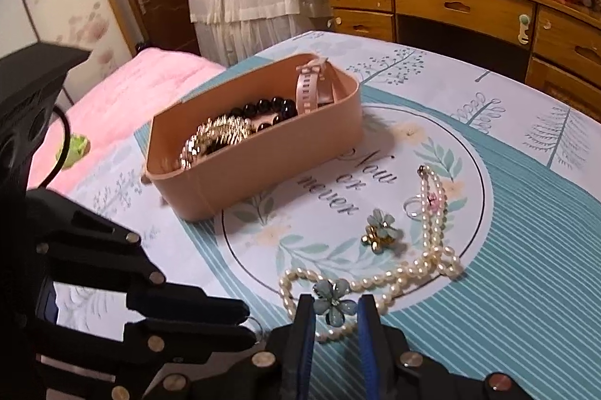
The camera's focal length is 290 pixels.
In this picture, the wooden dresser is positioned, with respect to the pale blue flower charm, to the right.
toward the wooden dresser, the camera-relative depth direction for the pale blue flower charm: farther
Relative to the wooden dresser, the loose flower earring is on the left in the image.
Toward the loose flower earring, the wooden dresser must move in the image in this vertical direction: down.
In this shot, the vertical image direction of the pale blue flower charm with respect to the loose flower earring is down.
